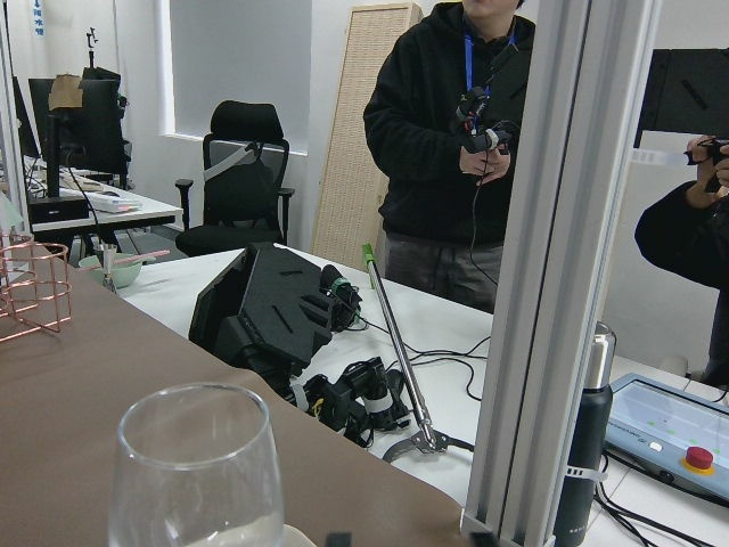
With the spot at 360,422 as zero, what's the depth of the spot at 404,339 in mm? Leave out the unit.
334
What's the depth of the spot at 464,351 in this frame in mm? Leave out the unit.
1009
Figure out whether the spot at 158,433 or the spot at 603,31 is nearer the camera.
spot at 158,433
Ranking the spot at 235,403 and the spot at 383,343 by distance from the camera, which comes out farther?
spot at 383,343
